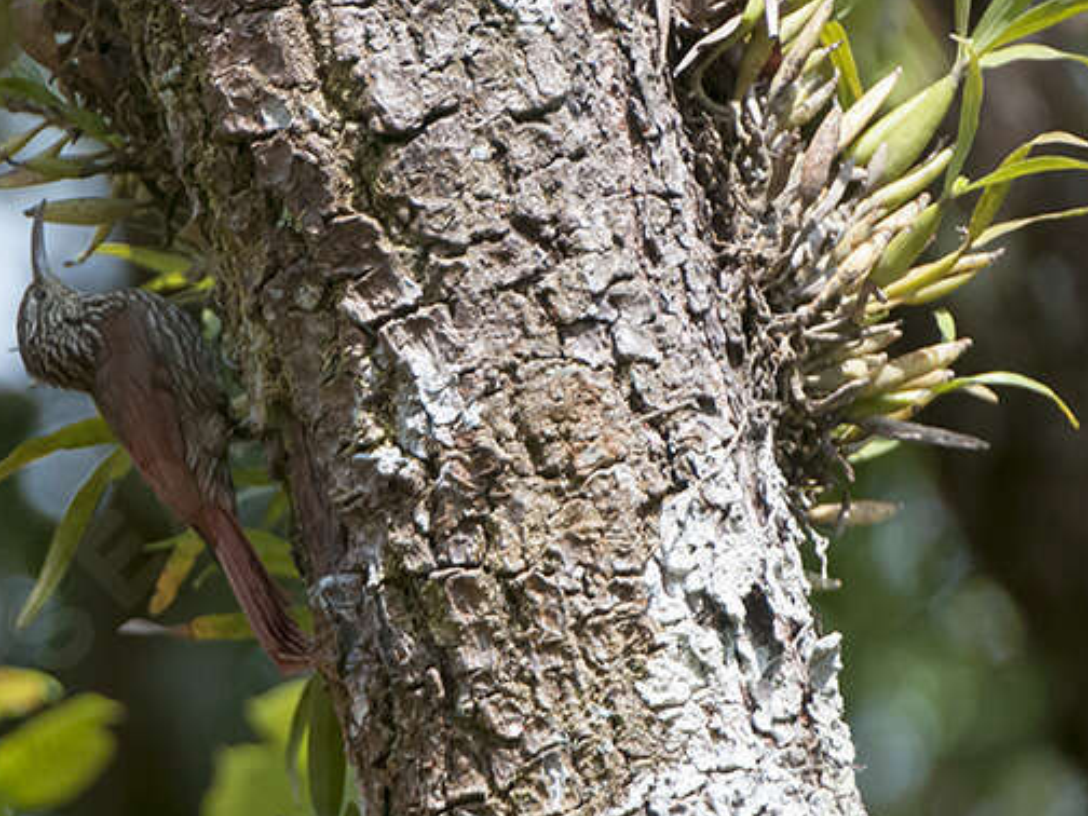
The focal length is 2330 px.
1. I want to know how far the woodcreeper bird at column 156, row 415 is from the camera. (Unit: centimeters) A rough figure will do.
90 cm.
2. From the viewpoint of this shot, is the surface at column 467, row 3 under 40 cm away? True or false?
False.
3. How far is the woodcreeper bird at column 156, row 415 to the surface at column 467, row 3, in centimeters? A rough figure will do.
22 cm.
